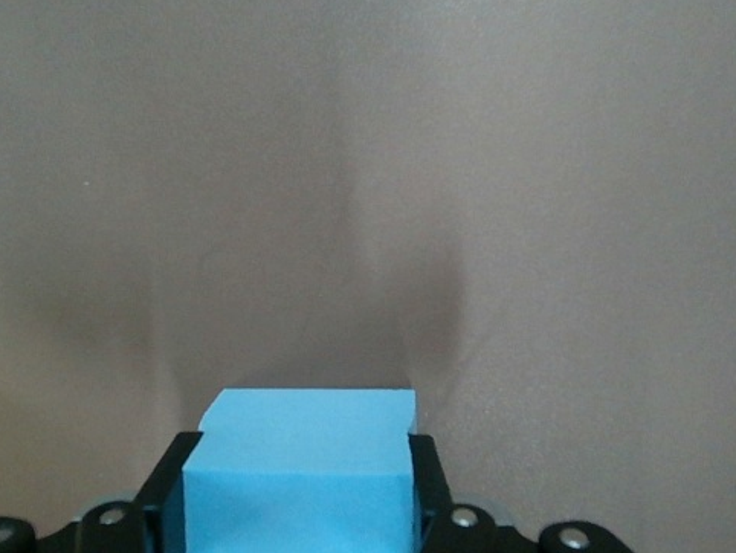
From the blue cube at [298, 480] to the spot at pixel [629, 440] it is 4.5 in.
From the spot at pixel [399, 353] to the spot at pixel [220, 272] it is 2.4 in.
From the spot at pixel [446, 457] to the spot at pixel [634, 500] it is 2.4 in.
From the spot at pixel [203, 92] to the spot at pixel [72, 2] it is 1.9 in.
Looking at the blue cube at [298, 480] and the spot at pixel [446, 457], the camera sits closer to the blue cube at [298, 480].
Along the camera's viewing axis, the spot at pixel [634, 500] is 7.5 in out.
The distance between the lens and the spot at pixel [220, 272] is 7.2 in.
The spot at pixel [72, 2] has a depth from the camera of 6.9 in.
